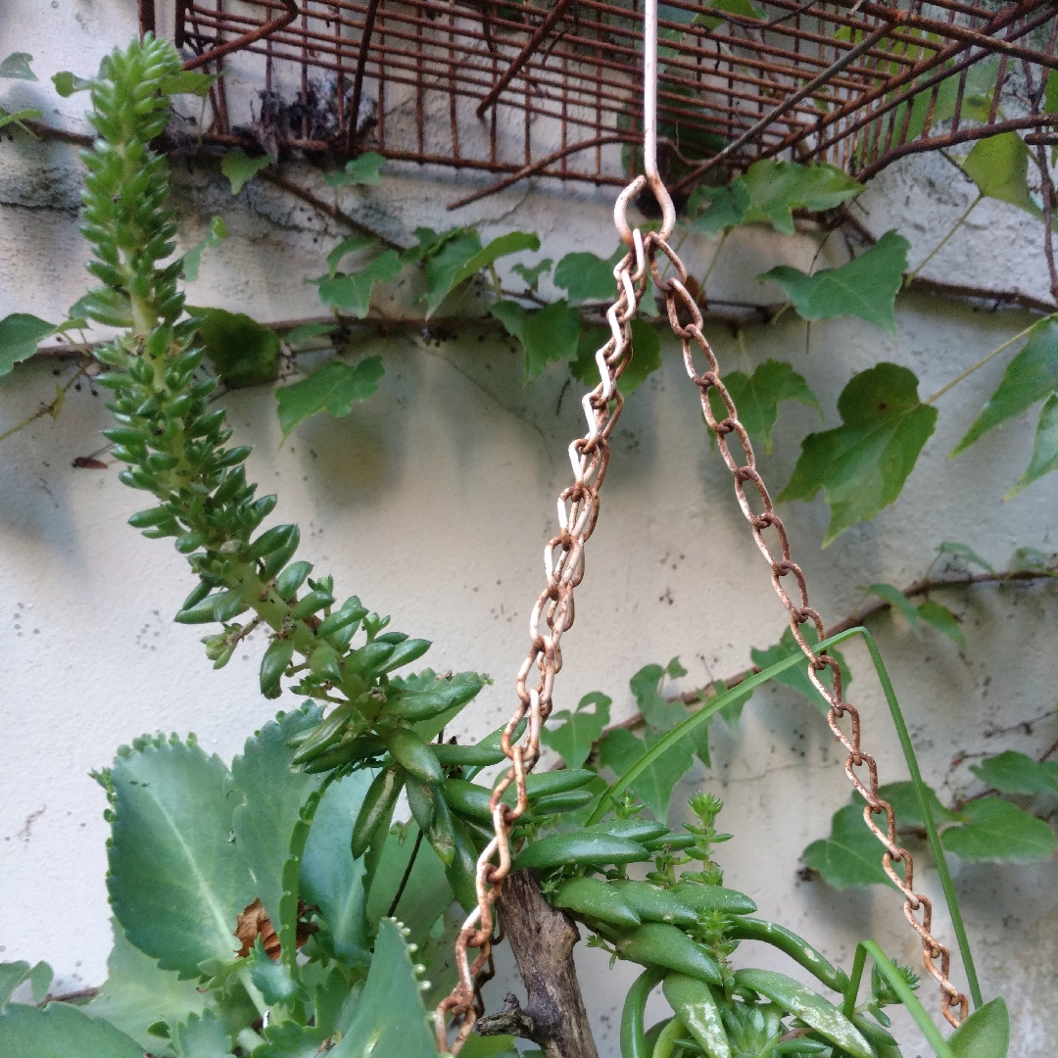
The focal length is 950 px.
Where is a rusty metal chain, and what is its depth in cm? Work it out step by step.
Location: (802, 613)
Opposite edges: (649, 239), (961, 1020)
Apparent span = √((961 − 649)² + (1020 − 239)²) = 841 px
Physical span ≈ 31.2 cm
Distance from the camera = focal length × physical span ÷ apparent span = 950 × 31.2 ÷ 841 = 35.2 cm
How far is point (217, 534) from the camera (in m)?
0.359
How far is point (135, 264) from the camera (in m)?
0.357
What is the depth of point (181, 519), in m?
0.358
